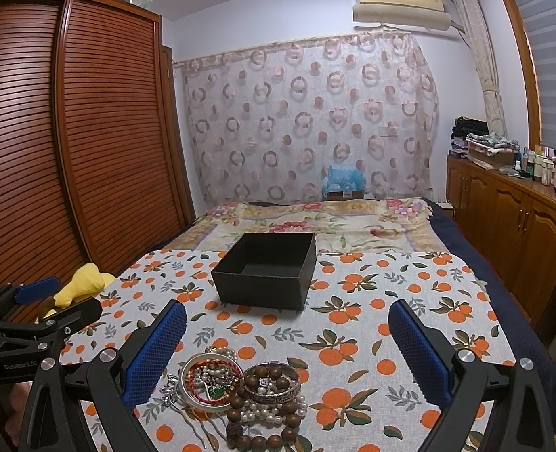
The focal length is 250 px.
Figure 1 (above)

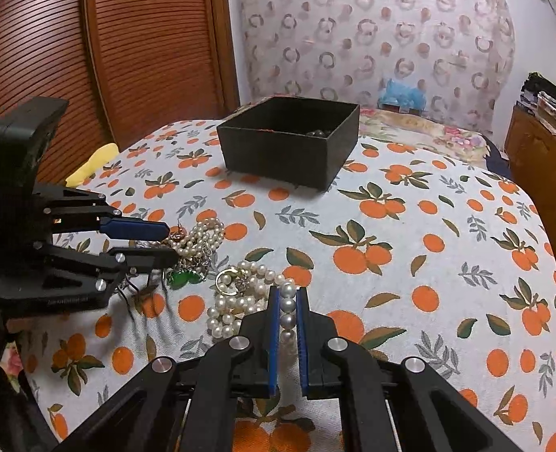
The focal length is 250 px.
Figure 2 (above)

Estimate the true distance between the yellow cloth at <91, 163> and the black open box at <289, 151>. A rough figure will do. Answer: 0.6 m.
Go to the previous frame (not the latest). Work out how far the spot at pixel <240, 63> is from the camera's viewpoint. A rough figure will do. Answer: 1.9 m.
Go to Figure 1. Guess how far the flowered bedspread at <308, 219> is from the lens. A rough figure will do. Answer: 1.4 m.
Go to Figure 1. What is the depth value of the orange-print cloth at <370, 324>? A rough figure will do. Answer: 0.3 m.
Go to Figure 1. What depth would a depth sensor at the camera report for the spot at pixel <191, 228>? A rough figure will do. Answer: 1.4 m.
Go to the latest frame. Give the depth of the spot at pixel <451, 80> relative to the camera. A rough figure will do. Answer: 1.3 m.
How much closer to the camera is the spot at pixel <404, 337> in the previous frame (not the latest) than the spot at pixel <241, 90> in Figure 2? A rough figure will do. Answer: 2.1 m.
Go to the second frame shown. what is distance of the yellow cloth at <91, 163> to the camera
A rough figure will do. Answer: 0.6 m.
